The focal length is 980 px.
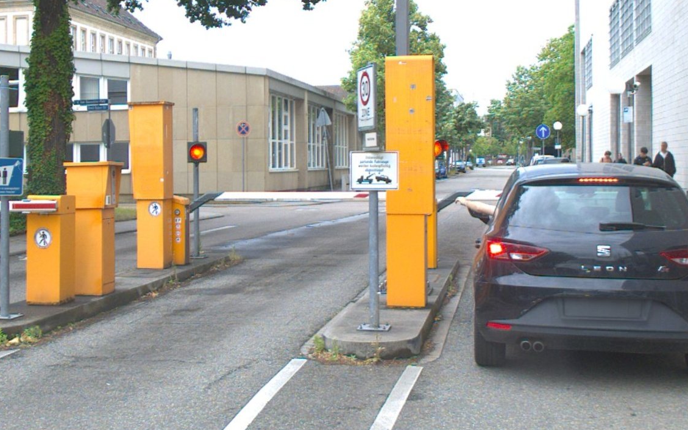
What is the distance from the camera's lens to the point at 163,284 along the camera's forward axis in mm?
11524

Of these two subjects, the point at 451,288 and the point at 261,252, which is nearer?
the point at 451,288

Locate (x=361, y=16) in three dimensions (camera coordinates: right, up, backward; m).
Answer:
(0.92, 9.91, -51.47)

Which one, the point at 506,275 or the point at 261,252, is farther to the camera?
the point at 261,252

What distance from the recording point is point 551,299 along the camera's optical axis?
662cm

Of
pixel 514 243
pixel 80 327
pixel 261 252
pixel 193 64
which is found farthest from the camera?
pixel 193 64

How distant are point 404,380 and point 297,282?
18.3 feet

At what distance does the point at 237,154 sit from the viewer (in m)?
38.9

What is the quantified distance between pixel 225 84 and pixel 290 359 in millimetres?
32213

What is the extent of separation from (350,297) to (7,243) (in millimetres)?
9834

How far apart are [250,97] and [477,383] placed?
32657mm

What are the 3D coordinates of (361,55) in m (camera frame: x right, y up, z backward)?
(0.84, 7.45, -47.98)

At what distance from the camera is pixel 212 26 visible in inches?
1054

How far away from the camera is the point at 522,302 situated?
266 inches

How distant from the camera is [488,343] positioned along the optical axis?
714cm

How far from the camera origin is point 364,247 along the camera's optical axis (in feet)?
54.0

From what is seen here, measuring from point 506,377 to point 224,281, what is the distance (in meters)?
6.04

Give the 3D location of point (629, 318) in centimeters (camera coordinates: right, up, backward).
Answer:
(185, -64, -661)

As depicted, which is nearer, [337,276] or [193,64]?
[337,276]

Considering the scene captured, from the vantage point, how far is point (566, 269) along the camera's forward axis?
6.66 metres

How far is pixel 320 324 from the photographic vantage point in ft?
29.8

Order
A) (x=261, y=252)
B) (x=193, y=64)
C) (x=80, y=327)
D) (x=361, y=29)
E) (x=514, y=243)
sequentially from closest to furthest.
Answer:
(x=514, y=243) < (x=80, y=327) < (x=261, y=252) < (x=193, y=64) < (x=361, y=29)

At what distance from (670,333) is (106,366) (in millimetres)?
3968
